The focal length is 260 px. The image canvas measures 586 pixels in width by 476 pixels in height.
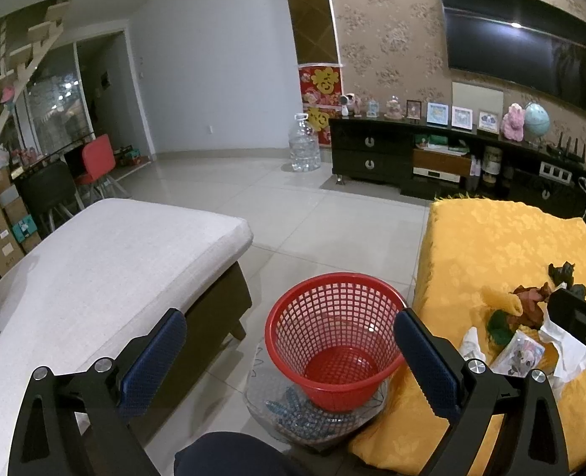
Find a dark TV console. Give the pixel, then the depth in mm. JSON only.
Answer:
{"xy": [372, 154], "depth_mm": 1423}

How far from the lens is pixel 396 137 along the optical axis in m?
1.308

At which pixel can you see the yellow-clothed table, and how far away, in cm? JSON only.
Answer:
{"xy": [494, 238], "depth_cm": 45.4}

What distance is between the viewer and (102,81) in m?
2.863

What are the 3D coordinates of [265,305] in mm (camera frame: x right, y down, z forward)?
(-97, 242, 909)

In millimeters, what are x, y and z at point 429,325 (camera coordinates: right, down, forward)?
(198, 127, 325)

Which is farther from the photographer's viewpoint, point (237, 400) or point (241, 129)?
point (241, 129)

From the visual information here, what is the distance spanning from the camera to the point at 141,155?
132.39 inches

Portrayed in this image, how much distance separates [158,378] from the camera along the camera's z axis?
0.076 metres

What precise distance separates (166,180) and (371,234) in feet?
6.716

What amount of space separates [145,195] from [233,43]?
1.623 meters

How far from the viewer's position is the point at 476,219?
0.520 metres

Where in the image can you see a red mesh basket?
(334, 339)

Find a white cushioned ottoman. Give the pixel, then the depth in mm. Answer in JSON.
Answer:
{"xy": [111, 264], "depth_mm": 479}

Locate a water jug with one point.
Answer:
[304, 146]

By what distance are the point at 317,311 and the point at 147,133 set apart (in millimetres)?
3716

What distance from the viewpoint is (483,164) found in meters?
1.248

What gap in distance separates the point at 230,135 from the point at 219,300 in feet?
7.429

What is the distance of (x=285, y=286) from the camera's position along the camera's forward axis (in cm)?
97.7

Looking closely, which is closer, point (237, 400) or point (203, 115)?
point (237, 400)

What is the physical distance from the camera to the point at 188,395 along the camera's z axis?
2.059 ft

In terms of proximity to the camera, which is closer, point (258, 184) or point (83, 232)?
point (83, 232)
